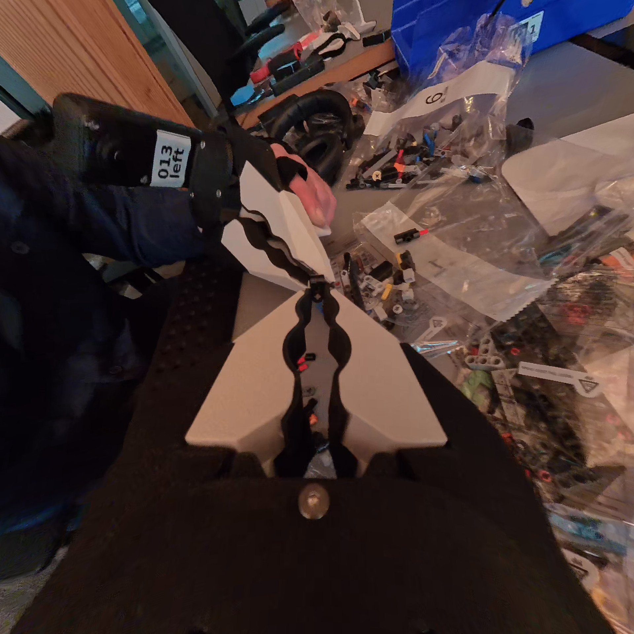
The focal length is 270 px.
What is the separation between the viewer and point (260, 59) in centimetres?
93.7

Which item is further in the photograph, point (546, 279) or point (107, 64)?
point (107, 64)

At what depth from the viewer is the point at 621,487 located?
126 millimetres

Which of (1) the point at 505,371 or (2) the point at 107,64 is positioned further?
(2) the point at 107,64

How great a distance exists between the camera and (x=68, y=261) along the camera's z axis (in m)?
0.32

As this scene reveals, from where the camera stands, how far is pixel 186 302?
341 millimetres

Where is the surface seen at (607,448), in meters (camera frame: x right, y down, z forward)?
(0.149, 0.068, 0.137)

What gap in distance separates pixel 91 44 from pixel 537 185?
2.437 feet

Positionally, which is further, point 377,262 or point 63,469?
point 63,469

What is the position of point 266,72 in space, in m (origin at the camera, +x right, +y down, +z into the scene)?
(-0.140, -0.675, 0.733)

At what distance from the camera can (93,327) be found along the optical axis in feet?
1.10

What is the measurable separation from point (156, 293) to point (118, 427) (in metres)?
0.28

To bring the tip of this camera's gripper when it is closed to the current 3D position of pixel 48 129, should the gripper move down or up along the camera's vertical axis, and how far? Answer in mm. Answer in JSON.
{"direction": "up", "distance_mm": 445}

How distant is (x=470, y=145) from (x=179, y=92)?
4807mm

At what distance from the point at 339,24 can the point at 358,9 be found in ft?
0.40

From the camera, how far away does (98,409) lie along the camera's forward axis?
32.1 centimetres

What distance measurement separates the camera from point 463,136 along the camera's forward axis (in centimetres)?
29.1

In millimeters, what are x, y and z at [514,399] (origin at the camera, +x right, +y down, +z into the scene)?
(126, 53, 170)

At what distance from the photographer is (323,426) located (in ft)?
0.72

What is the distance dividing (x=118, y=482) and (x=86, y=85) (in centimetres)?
78.0

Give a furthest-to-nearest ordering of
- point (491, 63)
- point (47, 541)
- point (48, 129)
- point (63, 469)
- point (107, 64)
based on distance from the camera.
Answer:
point (48, 129) > point (107, 64) > point (47, 541) > point (63, 469) > point (491, 63)

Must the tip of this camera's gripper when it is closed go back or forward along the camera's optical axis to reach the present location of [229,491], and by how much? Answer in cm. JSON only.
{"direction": "back", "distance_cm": 10.2}

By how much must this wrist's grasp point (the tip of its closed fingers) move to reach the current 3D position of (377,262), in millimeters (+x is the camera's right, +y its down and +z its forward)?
(65, -44, 135)

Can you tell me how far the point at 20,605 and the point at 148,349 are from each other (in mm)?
1459

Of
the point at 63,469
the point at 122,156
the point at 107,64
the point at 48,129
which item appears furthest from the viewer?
the point at 48,129

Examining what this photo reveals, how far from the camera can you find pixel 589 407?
0.485ft

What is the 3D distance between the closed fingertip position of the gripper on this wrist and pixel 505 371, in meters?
0.14
